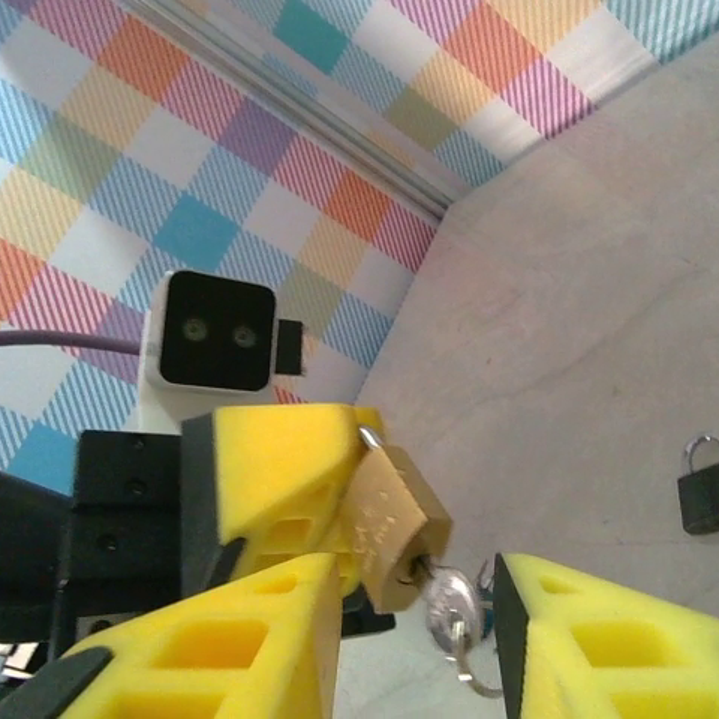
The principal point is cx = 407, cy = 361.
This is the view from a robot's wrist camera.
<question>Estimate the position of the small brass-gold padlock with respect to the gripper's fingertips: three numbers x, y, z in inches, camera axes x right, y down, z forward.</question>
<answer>(-0.2, -0.2, 0.8)</answer>
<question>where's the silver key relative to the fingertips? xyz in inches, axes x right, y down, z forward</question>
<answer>(0.2, 0.3, 0.4)</answer>
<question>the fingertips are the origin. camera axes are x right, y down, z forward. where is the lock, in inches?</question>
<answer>(5.5, 1.2, 7.0)</answer>
